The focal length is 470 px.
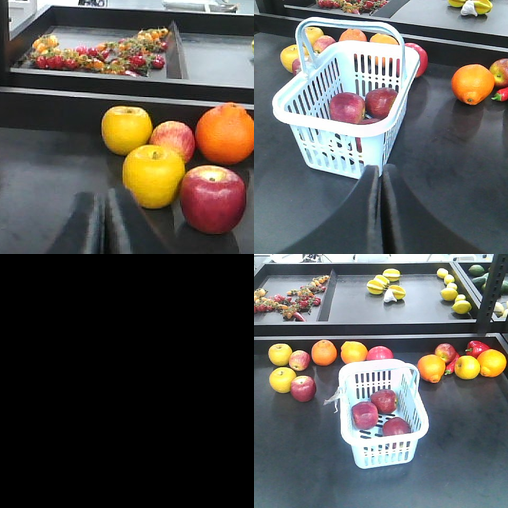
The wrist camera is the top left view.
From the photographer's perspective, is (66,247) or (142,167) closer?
(66,247)

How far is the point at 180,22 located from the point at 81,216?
152.1 cm

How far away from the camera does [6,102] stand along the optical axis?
82.1cm

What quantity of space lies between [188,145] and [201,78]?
463 millimetres

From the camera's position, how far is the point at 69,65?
3.813 ft

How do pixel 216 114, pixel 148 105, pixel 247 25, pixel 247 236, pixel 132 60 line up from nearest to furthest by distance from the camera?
pixel 247 236 < pixel 216 114 < pixel 148 105 < pixel 132 60 < pixel 247 25

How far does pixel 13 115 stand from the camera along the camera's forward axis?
32.70 inches

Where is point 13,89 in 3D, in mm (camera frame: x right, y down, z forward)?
(-201, -67, 824)

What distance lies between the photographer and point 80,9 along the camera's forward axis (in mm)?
1564

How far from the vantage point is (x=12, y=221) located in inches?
23.09

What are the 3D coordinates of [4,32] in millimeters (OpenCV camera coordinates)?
(-226, -173, 850)

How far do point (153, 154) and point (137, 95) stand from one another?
0.982 feet

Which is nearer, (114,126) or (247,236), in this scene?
(247,236)

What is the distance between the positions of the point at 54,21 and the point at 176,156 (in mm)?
1066

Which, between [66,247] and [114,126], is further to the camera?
[114,126]

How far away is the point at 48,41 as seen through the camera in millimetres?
1268

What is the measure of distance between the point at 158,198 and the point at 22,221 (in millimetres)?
174

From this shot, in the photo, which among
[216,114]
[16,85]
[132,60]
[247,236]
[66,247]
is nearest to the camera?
[66,247]

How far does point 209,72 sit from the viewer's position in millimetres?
1197

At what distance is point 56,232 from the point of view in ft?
1.881

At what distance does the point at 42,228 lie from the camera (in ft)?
1.892

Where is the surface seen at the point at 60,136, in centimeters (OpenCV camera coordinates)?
(-11.7, 1.7, 82.4)

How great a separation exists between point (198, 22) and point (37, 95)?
896mm
